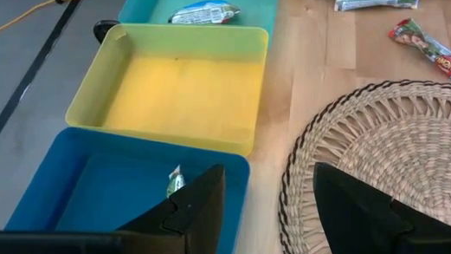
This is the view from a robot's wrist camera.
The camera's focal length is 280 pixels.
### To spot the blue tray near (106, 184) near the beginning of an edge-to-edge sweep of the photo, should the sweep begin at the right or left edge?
left

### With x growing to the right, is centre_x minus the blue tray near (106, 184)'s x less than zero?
no

